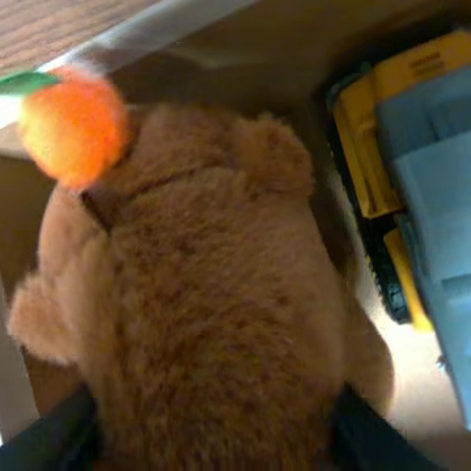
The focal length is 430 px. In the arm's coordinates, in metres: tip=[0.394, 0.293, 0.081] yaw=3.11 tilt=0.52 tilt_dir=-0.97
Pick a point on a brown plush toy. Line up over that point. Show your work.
Brown plush toy: pixel (207, 301)
Going straight down, the gripper lands at: (213, 389)
Error right in the picture ≈ 0.005 m
Error up in the picture ≈ 0.024 m
Picture right, in the arm's axes = (cos(yaw), sin(yaw)) = (cos(3.11), sin(3.11)) = (-1.000, 0.032)
Picture up, in the arm's axes = (-sin(yaw), cos(yaw)) = (-0.032, -1.000)
Move = error right × picture right + error up × picture up = 0.005 × (-1.000, 0.032) + 0.024 × (-0.032, -1.000) = (-0.006, -0.024) m
New position = tip + move = (0.394, 0.293) + (-0.006, -0.024) = (0.388, 0.269) m
Distance to move = √((-0.006)² + (-0.024)²) = 0.025 m
Already lined up (within 0.02 m)? 0.025 ≥ 0.02, so no
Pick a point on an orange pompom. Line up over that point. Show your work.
Orange pompom: pixel (72, 124)
Going straight down, the gripper lands at: (213, 389)
Error right in the picture ≈ -0.023 m
Error up in the picture ≈ 0.056 m
Picture right, in the arm's axes = (cos(yaw), sin(yaw)) = (cos(3.11), sin(3.11)) = (-1.000, 0.032)
Picture up, in the arm's axes = (-sin(yaw), cos(yaw)) = (-0.032, -1.000)
Move = error right × picture right + error up × picture up = -0.023 × (-1.000, 0.032) + 0.056 × (-0.032, -1.000) = (0.021, -0.057) m
New position = tip + move = (0.394, 0.293) + (0.021, -0.057) = (0.415, 0.236) m
Distance to move = √(0.021² + (-0.057)²) = 0.061 m
Already lined up (within 0.02 m)? 0.061 ≥ 0.02, so no
